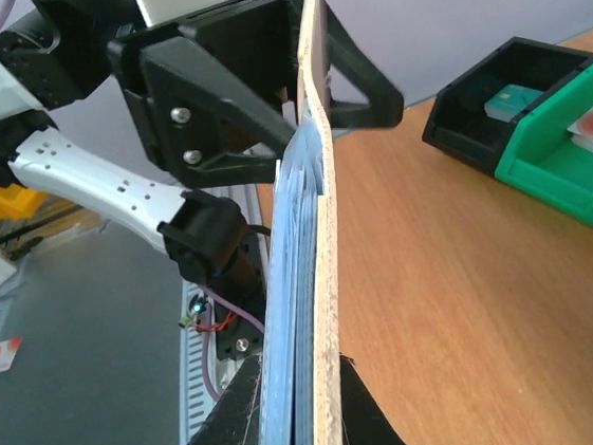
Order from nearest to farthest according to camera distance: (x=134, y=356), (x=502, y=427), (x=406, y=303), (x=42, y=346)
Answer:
(x=502, y=427) → (x=406, y=303) → (x=134, y=356) → (x=42, y=346)

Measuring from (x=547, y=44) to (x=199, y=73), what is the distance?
0.548 m

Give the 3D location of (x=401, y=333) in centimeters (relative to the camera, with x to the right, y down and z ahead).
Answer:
(10.9, 11.5, 43.1)

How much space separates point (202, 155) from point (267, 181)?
1.43 inches

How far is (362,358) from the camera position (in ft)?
1.400

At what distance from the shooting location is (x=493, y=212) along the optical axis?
1.600 feet

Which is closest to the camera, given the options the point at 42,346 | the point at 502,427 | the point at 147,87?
the point at 147,87

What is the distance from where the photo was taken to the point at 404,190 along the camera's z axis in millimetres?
560

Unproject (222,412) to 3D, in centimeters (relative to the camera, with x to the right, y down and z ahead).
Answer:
(-1.2, 3.0, 6.5)

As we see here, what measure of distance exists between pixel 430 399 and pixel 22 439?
0.496 m

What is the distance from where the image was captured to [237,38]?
18.4 cm

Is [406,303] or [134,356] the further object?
[134,356]

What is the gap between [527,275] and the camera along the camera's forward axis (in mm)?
423

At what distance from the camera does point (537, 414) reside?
34.2 cm

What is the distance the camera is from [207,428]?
6.0cm

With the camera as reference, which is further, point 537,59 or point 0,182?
point 537,59

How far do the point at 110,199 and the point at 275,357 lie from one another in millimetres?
416

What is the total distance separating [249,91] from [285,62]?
72mm

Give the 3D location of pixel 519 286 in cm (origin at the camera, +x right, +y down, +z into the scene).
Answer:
(22.5, 6.5, 41.8)

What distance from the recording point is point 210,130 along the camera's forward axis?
181 mm

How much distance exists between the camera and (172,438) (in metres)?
0.439

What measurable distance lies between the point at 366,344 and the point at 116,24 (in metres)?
0.359
